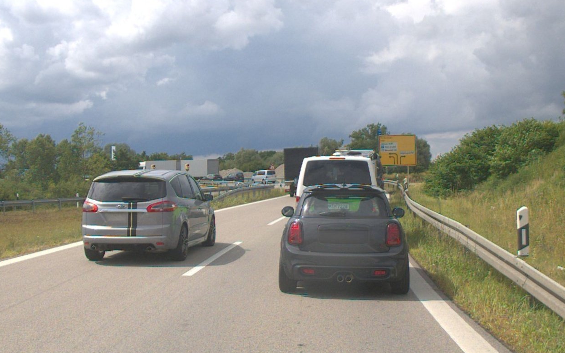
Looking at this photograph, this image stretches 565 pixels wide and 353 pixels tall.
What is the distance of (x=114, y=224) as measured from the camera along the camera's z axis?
12112mm

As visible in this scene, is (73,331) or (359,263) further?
(359,263)

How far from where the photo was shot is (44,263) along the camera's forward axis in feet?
42.5

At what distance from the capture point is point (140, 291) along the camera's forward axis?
9736mm

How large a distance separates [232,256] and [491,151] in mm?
42080

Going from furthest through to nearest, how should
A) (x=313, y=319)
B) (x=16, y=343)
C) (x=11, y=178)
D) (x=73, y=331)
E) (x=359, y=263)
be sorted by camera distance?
1. (x=11, y=178)
2. (x=359, y=263)
3. (x=313, y=319)
4. (x=73, y=331)
5. (x=16, y=343)

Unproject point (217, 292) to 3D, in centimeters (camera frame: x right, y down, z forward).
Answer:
(-87, 148, 975)

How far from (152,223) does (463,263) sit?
16.7 ft

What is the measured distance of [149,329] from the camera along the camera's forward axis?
7332 millimetres

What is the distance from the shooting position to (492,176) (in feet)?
165

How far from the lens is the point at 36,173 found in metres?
77.0

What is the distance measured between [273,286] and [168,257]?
2.95 metres

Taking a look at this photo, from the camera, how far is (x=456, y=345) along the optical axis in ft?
22.6

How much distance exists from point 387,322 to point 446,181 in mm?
51360

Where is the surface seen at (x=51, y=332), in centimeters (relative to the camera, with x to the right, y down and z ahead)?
(-228, 147, 717)

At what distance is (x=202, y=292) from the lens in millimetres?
9657

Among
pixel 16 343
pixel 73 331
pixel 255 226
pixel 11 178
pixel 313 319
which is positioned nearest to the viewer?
pixel 16 343

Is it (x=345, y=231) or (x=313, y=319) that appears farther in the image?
(x=345, y=231)

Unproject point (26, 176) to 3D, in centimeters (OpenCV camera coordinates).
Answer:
(-2698, -2, 7639)

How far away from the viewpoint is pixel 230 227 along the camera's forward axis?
21.8m

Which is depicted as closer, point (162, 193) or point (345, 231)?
point (345, 231)

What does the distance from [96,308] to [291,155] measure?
4173 cm

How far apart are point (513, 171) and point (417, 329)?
44.9 meters
